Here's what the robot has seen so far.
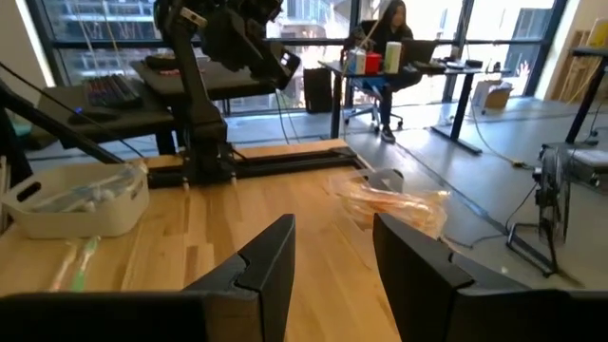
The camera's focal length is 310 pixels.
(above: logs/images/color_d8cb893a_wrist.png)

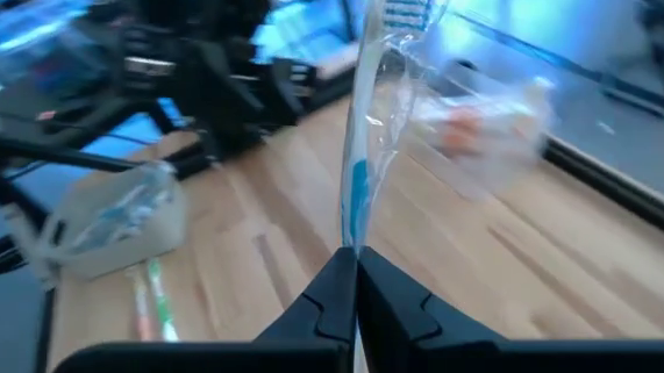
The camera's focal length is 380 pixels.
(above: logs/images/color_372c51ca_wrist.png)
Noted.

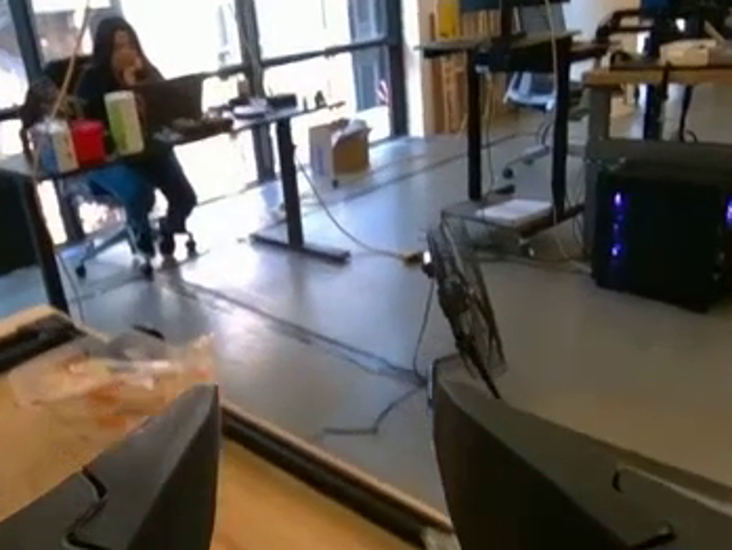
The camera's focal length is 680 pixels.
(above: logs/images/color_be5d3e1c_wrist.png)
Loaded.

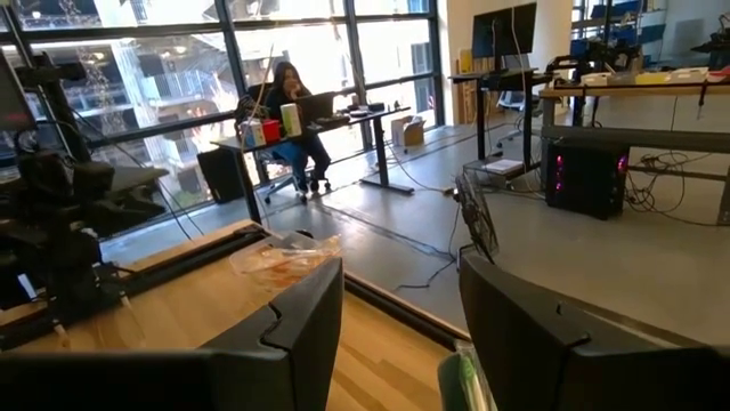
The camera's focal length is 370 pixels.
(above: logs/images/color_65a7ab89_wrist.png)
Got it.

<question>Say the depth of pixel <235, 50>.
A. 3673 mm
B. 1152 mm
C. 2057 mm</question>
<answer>A. 3673 mm</answer>
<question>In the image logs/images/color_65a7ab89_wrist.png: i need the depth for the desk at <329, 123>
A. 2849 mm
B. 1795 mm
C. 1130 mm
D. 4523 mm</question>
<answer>A. 2849 mm</answer>
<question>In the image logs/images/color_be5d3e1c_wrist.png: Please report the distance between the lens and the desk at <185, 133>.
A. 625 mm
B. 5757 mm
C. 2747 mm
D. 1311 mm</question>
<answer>C. 2747 mm</answer>
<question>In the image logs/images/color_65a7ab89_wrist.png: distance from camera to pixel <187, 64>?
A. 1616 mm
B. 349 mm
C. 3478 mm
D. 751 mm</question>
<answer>C. 3478 mm</answer>
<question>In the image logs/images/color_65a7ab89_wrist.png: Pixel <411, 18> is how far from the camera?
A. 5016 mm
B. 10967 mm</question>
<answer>A. 5016 mm</answer>
